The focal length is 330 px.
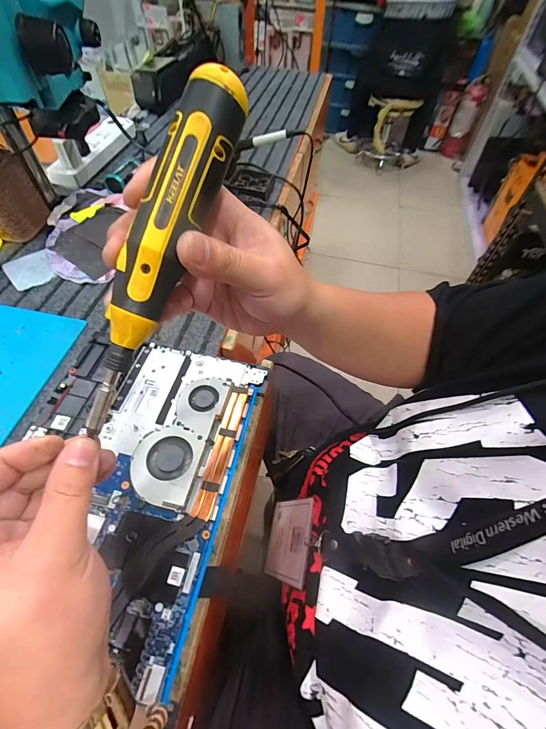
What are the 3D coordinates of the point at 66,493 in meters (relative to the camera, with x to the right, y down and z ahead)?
(-0.112, 0.070, 0.183)

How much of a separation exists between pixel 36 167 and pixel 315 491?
0.704m

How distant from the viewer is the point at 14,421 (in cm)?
38.3

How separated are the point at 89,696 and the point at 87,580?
1.98 inches

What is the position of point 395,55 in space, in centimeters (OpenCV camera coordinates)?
(72.0, -181.5, 191.7)

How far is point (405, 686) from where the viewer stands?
0.210m

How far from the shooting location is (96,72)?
1.762m

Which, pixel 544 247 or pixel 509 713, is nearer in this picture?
pixel 509 713

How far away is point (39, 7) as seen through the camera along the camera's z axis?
16.93 inches

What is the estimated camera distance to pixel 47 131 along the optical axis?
52.6 cm

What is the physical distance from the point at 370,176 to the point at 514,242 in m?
1.327

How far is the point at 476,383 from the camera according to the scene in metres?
0.275

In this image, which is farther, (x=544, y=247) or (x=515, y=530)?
(x=544, y=247)

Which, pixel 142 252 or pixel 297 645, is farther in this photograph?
pixel 297 645

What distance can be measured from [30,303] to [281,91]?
0.968 m

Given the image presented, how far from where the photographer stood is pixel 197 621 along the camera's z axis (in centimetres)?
29.1

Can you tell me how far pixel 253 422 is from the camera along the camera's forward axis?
392mm

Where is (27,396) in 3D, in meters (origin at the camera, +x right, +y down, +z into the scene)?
(-0.293, 0.038, 0.401)

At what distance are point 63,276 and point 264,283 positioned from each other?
0.447 metres

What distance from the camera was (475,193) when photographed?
2.127 m

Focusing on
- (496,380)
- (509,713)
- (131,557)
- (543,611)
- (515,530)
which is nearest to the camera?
(509,713)

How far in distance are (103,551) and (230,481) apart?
127 mm

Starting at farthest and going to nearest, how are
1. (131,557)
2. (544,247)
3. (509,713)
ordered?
(544,247) > (131,557) > (509,713)
